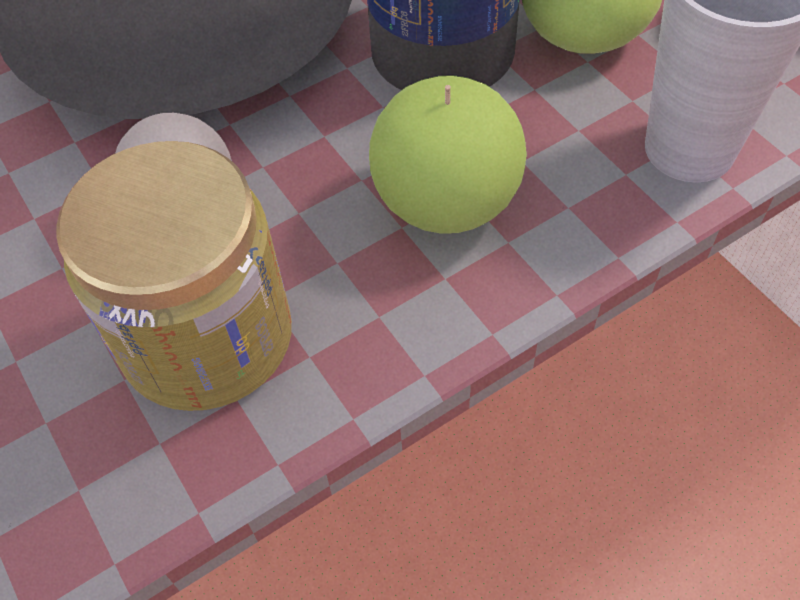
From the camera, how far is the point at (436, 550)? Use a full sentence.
The picture puts the point at (436, 550) at a depth of 105.5 centimeters.
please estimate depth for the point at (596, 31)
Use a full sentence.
Relative to the camera, the point at (596, 31) sits at a depth of 50.3 centimeters.
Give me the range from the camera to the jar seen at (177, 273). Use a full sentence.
The jar seen at (177, 273) appears at a camera distance of 34.5 centimeters.
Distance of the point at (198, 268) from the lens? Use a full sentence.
The point at (198, 268) appears at a camera distance of 34.6 centimeters.
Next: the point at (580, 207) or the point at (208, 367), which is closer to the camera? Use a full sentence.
From the camera's viewpoint, the closer of the point at (580, 207) and the point at (208, 367) is the point at (208, 367).
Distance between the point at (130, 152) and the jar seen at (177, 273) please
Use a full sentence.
Taking depth into account, the point at (130, 152) and the jar seen at (177, 273) are 6.9 centimeters apart.
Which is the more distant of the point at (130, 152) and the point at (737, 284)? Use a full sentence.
Depth comparison of the point at (130, 152) and the point at (737, 284): the farther is the point at (737, 284).
